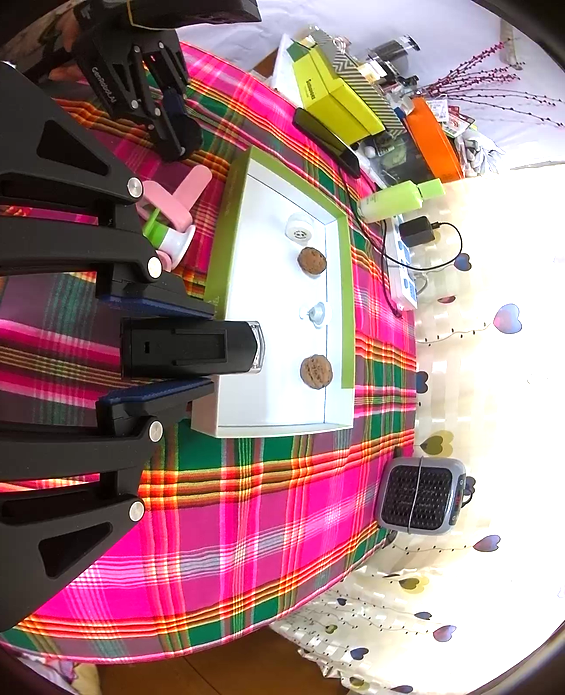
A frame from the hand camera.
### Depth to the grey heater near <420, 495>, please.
289 millimeters

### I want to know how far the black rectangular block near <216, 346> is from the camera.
113 millimeters

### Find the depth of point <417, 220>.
425 millimeters

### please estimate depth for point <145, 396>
75 millimeters

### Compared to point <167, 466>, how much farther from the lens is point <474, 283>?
292 millimeters

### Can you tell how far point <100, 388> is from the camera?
134 millimeters

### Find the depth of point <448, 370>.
455 millimeters

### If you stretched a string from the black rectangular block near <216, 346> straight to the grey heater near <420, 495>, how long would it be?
358 millimeters

